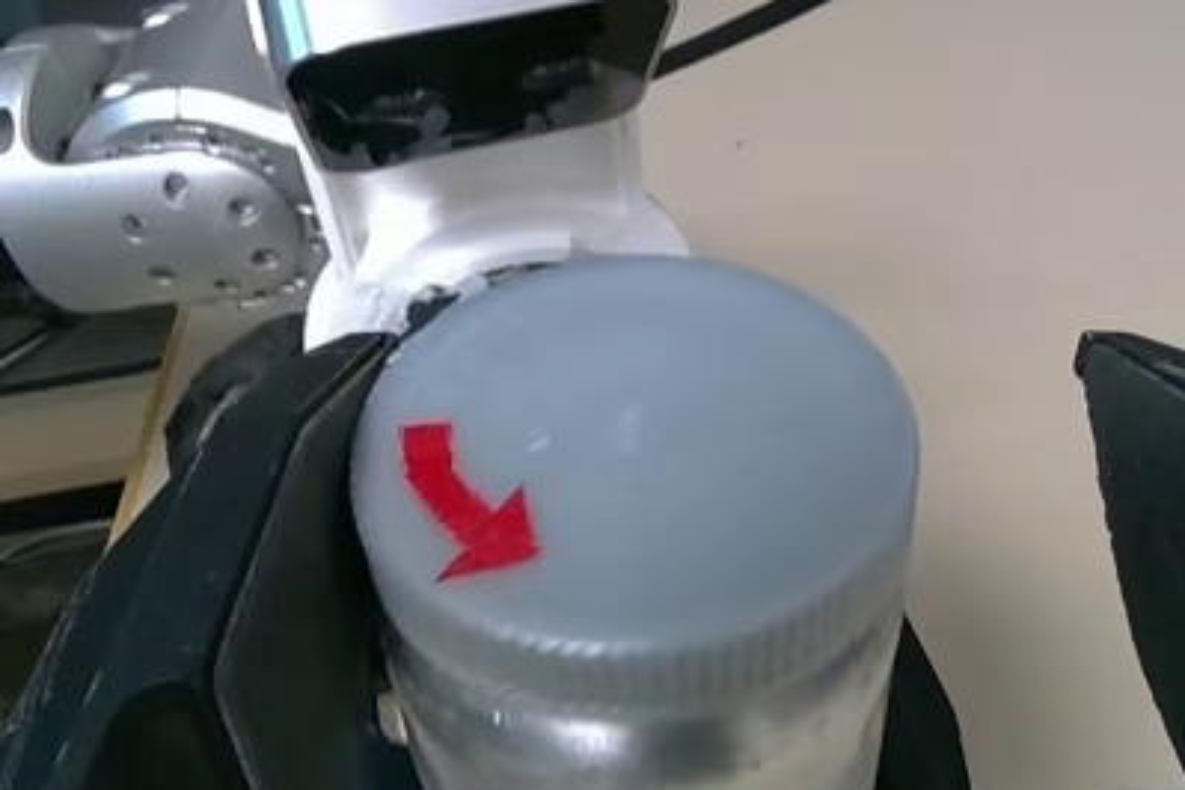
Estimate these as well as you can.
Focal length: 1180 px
true width of the grey cap: 2 in.
